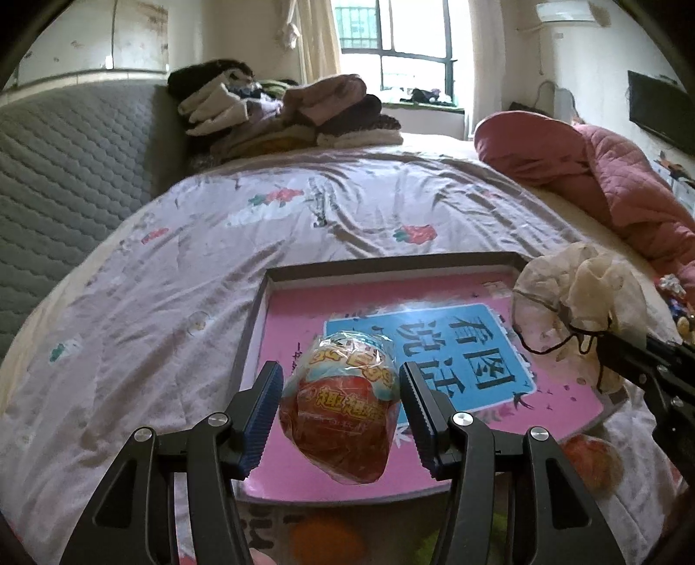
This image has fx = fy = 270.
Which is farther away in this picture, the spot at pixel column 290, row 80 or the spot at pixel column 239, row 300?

the spot at pixel column 290, row 80

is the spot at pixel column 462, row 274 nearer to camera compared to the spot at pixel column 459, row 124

yes

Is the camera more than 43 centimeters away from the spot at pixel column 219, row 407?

no

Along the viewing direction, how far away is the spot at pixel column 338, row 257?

about 34.3 centimeters

